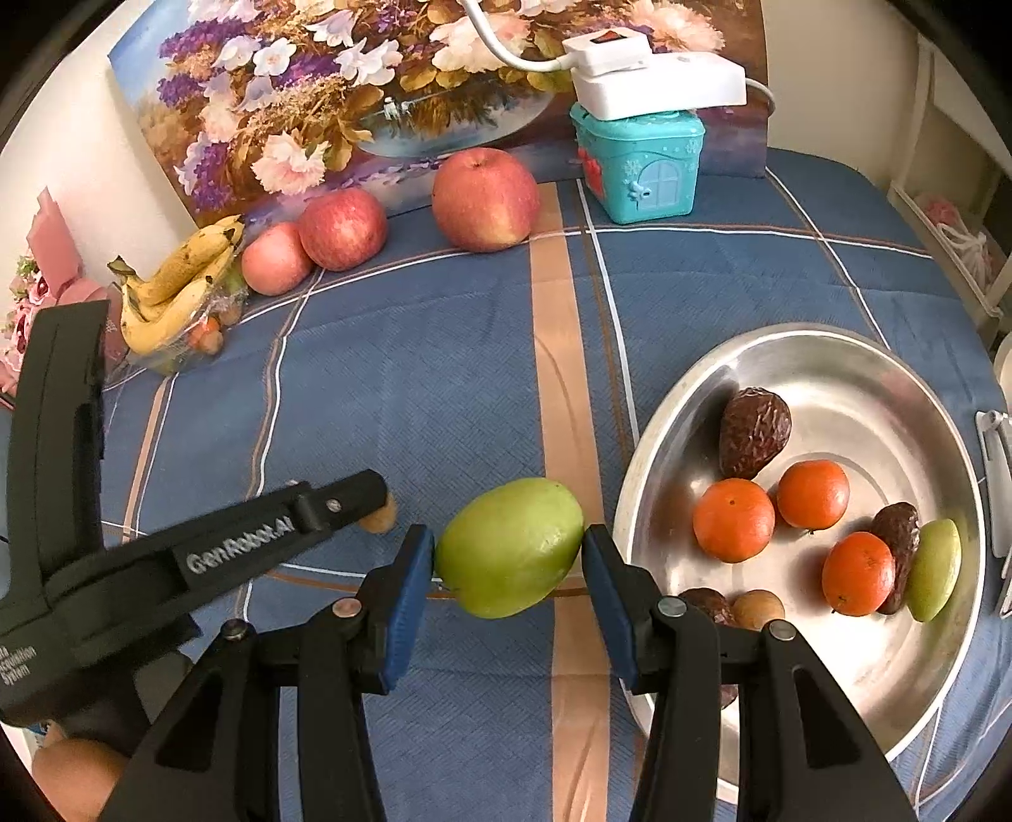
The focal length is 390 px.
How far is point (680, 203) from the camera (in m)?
0.224
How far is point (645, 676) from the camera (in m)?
0.061
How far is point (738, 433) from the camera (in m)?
0.147
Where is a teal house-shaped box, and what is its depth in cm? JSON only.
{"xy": [639, 165], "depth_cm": 19.4}
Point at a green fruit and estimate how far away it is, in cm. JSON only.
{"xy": [509, 547], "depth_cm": 10.5}
